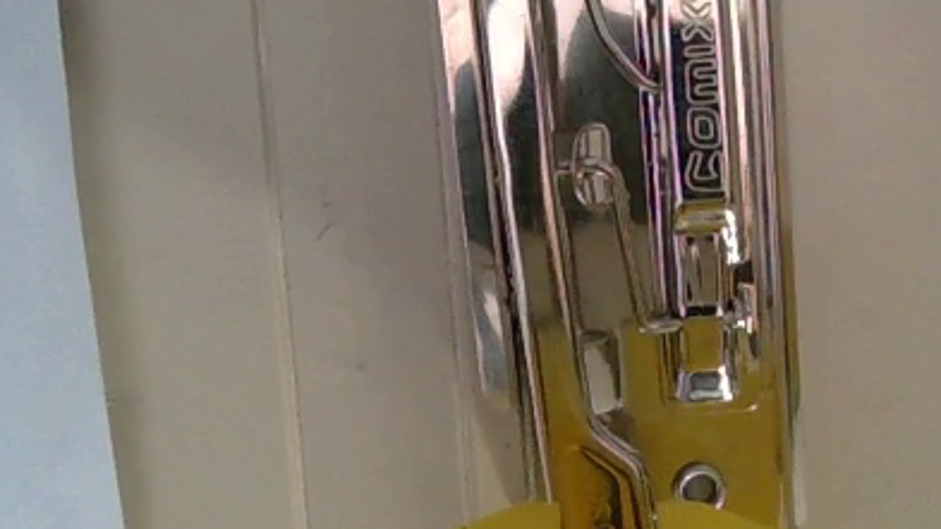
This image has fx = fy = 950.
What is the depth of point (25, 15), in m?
0.106
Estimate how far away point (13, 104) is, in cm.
10.6
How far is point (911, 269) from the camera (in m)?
0.103
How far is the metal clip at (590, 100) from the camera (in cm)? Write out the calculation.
Real size ≈ 3.5 cm
Opposite edges: (445, 111), (772, 88)
Size in pixels = sqrt((772 - 445)^2 + (111 - 88)^2) = 328 px
Distance from the camera = focal length * real size / size in pixels = 950 * 3.5 / 328 = 10.1 cm
